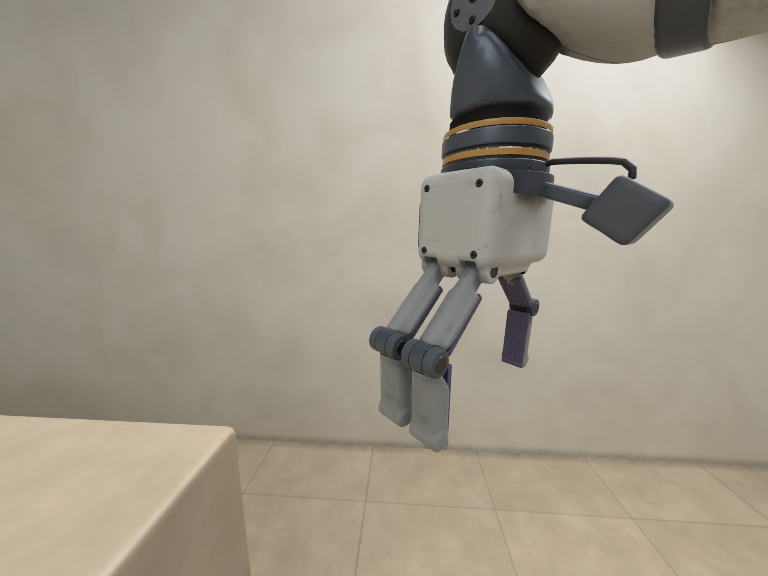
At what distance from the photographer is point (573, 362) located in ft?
4.250

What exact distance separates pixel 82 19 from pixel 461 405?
2.242m

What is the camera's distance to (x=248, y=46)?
113.1 cm

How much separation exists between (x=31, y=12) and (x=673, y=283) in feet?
9.173

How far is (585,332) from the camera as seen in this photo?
4.151 feet

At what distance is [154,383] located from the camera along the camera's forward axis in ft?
4.783

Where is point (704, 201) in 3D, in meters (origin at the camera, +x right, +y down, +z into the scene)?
(1.241, -0.335, 1.134)

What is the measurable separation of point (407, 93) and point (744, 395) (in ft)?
6.303

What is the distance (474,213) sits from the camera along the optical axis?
15.1 centimetres

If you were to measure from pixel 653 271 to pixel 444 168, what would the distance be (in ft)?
4.837

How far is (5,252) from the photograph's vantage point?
1.370 meters

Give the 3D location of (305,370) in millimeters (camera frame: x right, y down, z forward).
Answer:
(-373, 392, 1389)

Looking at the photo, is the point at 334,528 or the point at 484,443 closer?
the point at 334,528

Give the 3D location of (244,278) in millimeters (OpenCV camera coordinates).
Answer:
(-628, -43, 1318)

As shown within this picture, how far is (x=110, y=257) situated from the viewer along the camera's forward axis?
1.340 m

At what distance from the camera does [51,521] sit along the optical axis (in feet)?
0.908

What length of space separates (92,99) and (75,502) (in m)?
1.617

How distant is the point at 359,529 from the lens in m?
1.044

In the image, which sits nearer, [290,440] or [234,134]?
[234,134]

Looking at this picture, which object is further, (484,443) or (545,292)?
(484,443)

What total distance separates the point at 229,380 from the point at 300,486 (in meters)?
0.591
